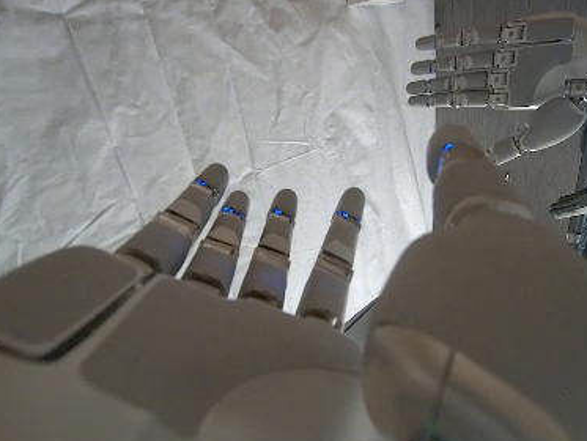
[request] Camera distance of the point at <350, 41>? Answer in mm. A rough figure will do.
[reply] 833
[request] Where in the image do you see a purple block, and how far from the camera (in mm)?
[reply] not in view
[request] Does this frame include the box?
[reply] no
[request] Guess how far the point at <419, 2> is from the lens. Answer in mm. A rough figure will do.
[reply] 991
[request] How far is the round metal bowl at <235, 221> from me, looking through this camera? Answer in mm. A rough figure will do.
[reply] not in frame
